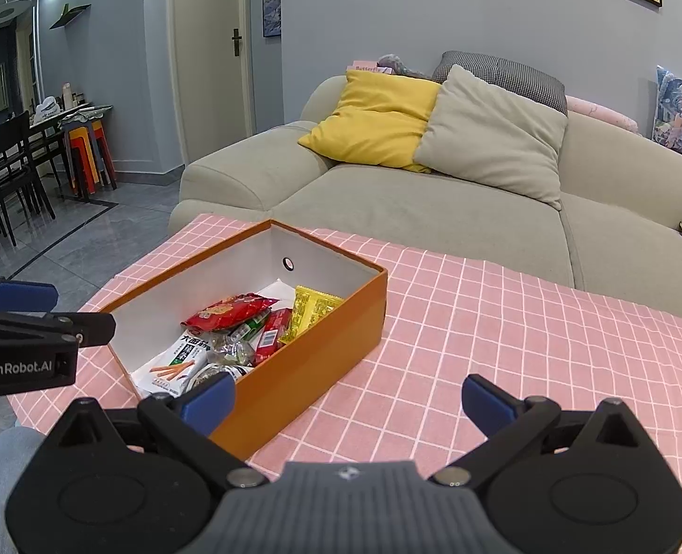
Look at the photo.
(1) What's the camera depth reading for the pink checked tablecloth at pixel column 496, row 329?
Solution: about 19.1 inches
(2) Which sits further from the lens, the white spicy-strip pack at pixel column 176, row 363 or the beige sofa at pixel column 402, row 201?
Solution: the beige sofa
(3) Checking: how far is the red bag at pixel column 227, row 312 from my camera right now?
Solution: about 17.1 inches
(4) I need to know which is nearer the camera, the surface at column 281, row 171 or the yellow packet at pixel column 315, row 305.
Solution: the yellow packet at pixel column 315, row 305
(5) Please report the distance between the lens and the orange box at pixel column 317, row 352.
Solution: about 14.0 inches
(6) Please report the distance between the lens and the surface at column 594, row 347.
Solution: about 17.4 inches
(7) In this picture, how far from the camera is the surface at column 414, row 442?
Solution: about 13.7 inches
